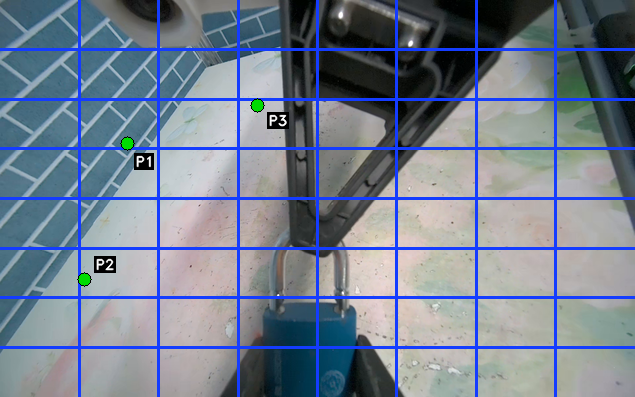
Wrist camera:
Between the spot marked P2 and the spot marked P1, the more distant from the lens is the spot marked P1.
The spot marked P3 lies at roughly 42.7 cm from the camera.
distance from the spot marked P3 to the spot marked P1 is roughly 32.2 cm
